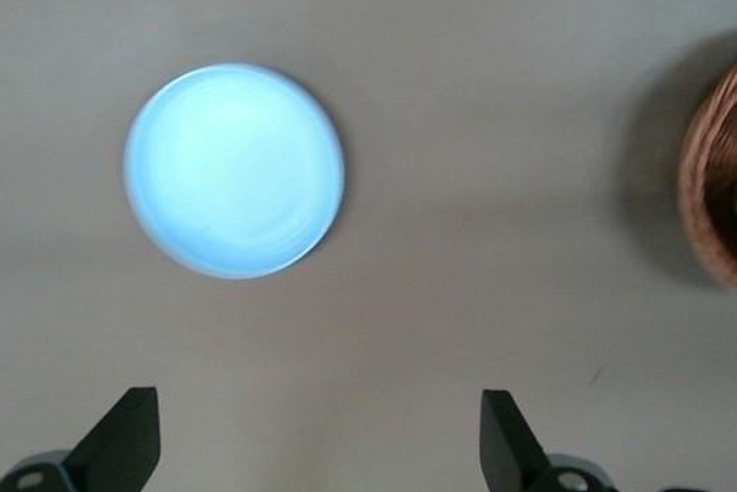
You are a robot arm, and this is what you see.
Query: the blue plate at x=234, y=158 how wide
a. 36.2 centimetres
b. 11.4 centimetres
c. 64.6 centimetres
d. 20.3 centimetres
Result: d
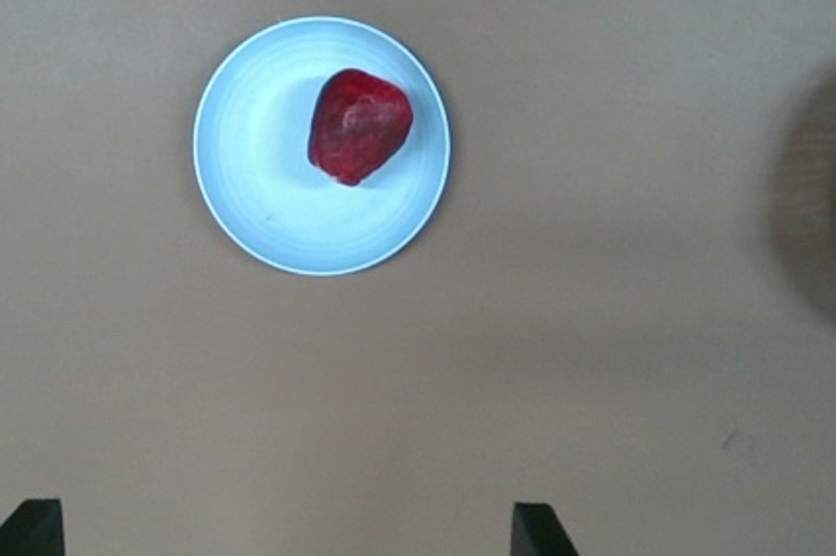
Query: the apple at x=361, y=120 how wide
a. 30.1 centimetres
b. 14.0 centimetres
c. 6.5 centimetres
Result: c
